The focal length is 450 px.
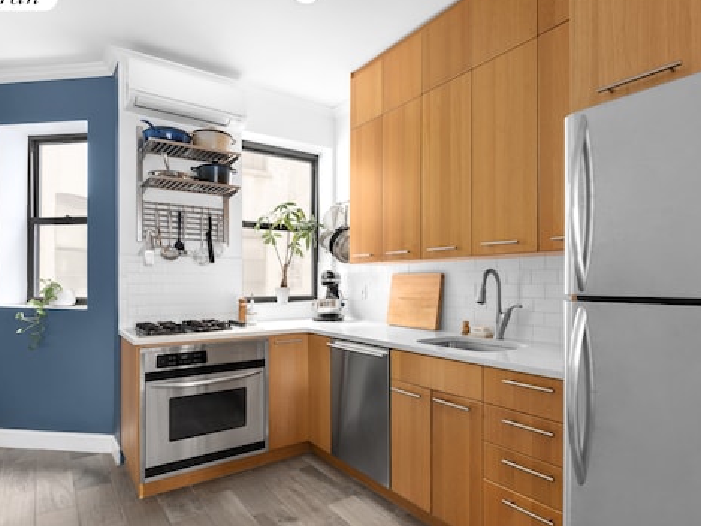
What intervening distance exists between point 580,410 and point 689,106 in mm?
826

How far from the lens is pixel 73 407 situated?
10.9 ft

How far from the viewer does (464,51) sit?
2411 mm

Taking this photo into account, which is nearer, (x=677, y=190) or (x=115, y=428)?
(x=677, y=190)

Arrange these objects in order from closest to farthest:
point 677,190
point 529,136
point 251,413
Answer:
point 677,190, point 529,136, point 251,413

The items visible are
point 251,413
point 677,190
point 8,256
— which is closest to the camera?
point 677,190

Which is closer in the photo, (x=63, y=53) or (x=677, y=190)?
(x=677, y=190)

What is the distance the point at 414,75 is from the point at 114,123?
2107 mm

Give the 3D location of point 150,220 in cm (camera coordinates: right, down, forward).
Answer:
(-139, -29, 324)

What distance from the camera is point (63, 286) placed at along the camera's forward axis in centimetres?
357

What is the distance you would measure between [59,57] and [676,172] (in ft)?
12.3

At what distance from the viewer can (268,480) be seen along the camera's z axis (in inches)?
109

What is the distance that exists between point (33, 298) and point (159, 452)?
1.85m

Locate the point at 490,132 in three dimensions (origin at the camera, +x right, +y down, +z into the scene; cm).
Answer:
(71, -65, 224)

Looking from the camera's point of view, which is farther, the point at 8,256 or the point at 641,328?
the point at 8,256

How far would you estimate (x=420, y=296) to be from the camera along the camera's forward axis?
3.03 m

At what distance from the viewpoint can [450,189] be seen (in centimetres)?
247

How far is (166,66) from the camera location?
3166 mm

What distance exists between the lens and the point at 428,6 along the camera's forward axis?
2542mm

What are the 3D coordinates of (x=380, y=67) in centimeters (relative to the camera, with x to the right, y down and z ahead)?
(21, -130, 304)

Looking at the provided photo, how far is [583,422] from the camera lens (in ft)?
4.01

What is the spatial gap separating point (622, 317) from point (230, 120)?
303 cm

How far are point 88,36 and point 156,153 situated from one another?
774 mm
